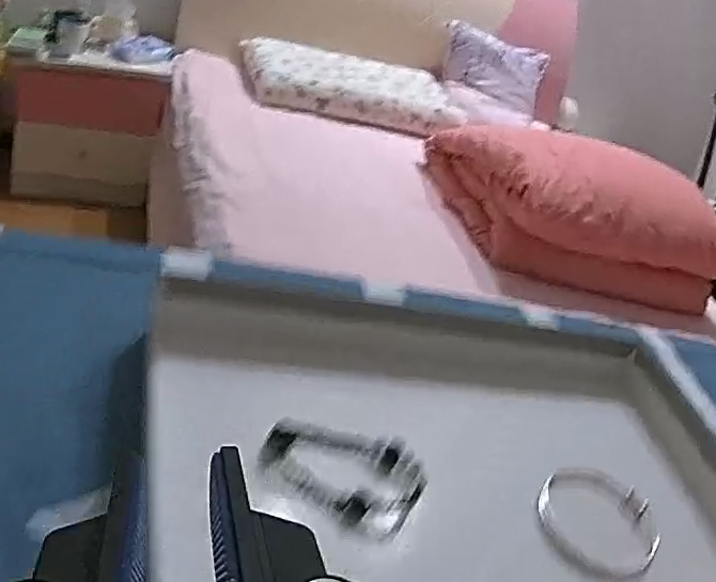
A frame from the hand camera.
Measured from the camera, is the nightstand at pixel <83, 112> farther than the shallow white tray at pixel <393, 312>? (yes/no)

yes

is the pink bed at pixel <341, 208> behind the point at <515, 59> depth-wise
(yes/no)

no

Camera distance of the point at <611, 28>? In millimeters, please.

2467 mm

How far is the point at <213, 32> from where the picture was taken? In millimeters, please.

1986 mm

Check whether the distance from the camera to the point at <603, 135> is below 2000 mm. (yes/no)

no

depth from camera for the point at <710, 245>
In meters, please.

1.368 m

